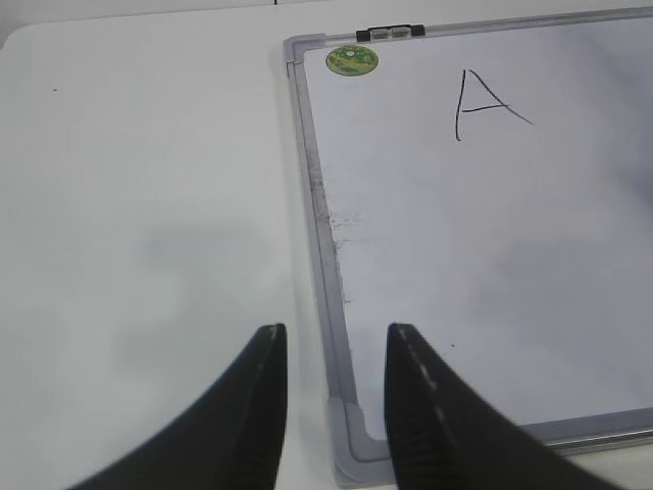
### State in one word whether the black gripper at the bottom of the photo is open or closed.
open

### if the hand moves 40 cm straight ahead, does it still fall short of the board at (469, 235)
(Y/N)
N.

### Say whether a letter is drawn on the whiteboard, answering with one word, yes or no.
yes

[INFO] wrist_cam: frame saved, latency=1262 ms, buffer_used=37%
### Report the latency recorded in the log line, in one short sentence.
The recorded latency is 1262 ms.

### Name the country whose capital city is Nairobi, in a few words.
Kenya

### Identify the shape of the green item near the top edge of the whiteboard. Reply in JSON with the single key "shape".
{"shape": "oval"}

